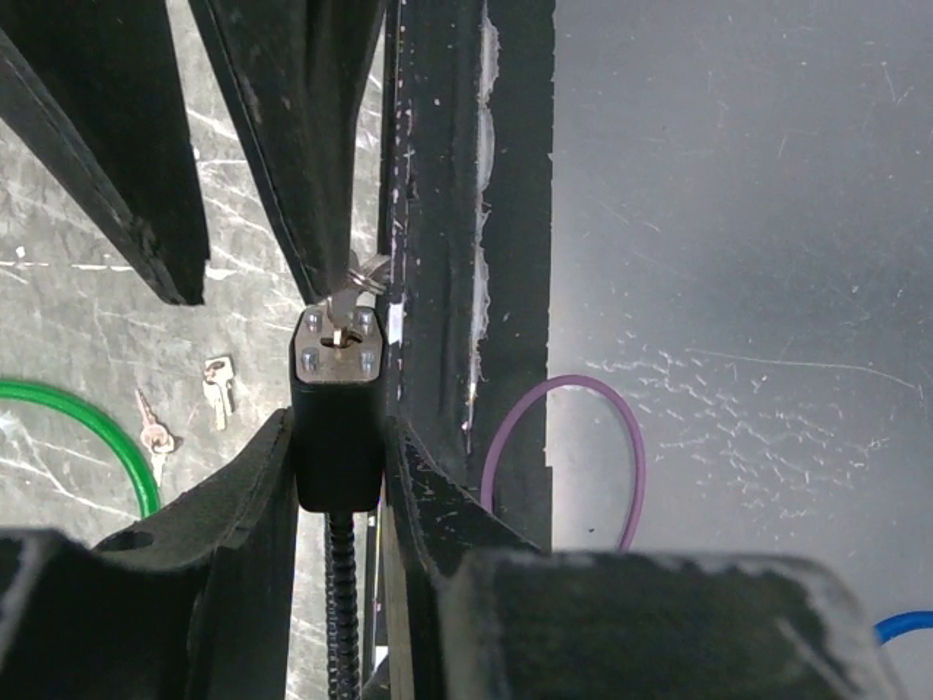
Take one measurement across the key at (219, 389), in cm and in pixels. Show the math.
True size ≈ 5.1 cm
Endpoints: (219, 358), (219, 429)
Size in the image = 429 − 358 = 71 px
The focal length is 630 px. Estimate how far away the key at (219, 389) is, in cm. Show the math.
Distance from the camera = focal length × true size ÷ size in the image = 630 × 5.1 ÷ 71 = 45.3 cm
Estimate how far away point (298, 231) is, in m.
0.091
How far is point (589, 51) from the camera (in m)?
0.465
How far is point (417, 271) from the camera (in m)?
0.460
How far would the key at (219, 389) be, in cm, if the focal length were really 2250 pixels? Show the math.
Distance from the camera = focal length × true size ÷ size in the image = 2250 × 5.1 ÷ 71 = 161.6 cm
